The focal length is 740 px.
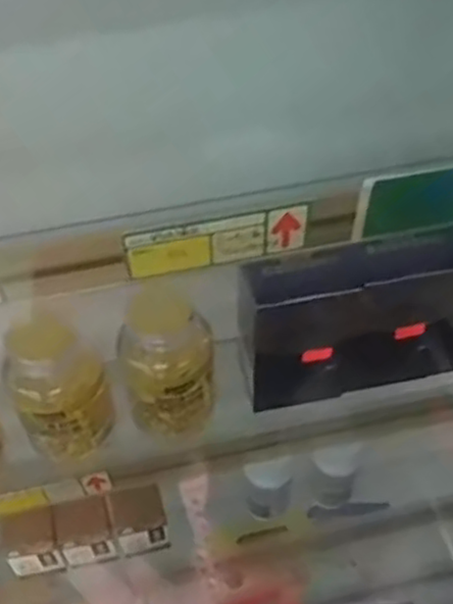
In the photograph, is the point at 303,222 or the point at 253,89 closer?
the point at 303,222

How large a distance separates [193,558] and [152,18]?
1126 mm

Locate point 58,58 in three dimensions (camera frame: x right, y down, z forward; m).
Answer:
(-0.177, -0.254, 0.796)

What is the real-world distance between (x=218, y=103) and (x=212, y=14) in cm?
9.0

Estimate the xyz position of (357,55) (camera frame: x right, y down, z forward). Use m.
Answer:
(0.117, -0.220, 0.686)

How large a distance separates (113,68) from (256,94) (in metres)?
0.155

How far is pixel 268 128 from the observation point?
2.557ft

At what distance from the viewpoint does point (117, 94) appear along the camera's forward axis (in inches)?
31.79

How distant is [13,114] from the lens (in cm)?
83.6

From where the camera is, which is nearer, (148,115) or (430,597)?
(148,115)

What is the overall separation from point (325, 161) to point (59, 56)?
0.299m

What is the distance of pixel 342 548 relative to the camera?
1392mm

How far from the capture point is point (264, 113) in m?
0.770

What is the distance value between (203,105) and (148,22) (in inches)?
3.75

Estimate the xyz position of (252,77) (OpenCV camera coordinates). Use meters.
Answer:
(0.025, -0.220, 0.749)

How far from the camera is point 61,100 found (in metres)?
0.822

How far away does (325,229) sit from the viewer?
38.8cm

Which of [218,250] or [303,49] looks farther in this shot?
[303,49]

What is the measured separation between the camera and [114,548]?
27.36 inches

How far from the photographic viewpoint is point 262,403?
56.4cm

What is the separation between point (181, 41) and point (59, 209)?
0.838ft

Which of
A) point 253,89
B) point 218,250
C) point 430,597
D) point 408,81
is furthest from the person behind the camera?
point 430,597

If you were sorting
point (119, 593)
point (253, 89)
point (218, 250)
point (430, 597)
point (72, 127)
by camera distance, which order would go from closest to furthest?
point (218, 250) → point (253, 89) → point (72, 127) → point (430, 597) → point (119, 593)
